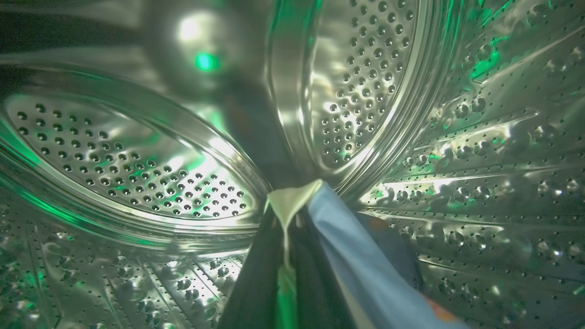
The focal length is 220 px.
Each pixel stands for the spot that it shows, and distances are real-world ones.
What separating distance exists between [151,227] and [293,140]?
0.23 m

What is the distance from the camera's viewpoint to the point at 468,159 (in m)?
0.22

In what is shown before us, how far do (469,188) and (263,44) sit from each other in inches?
9.64

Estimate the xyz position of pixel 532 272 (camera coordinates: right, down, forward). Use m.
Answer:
(0.175, 0.081, 0.152)

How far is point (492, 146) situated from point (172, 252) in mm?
394

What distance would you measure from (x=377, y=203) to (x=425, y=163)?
0.08m

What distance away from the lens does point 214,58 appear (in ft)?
0.70

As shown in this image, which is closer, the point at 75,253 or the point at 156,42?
the point at 156,42

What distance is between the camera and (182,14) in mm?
187

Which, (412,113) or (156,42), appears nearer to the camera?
(156,42)

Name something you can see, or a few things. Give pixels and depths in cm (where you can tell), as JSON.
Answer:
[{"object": "clothes", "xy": [361, 265]}, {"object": "washing machine", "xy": [137, 151], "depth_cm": 26.9}]

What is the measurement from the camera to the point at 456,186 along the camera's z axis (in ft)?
0.75

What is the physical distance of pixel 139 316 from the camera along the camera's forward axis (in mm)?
231

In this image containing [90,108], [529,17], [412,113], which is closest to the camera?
[529,17]

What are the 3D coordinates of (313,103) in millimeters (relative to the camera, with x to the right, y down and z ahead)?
(28, -66, 266)

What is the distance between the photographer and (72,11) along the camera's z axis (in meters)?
0.17

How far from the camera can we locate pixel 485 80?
0.21 m

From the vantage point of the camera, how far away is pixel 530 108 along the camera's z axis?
6.86 inches
